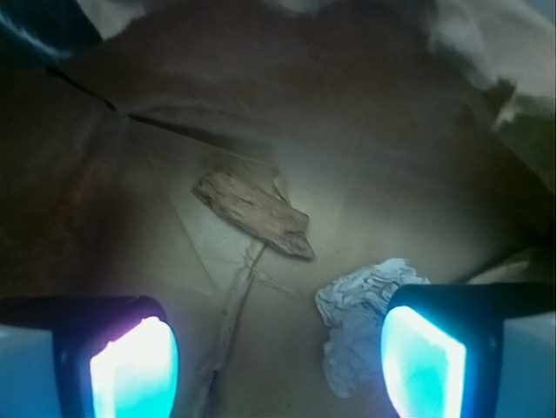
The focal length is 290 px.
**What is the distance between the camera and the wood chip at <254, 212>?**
It's about 14.7 cm away.

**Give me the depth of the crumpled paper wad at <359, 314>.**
Depth: 12.2 cm.

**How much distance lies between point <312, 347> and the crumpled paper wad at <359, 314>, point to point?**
Estimated: 4.0 cm.

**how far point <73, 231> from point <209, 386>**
About 10.8 cm, straight-line.

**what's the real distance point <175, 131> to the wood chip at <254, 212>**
That's roughly 6.1 cm.

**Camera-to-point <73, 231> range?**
Estimated at 14.7 cm.

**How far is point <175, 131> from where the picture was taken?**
15.3 cm, roughly.

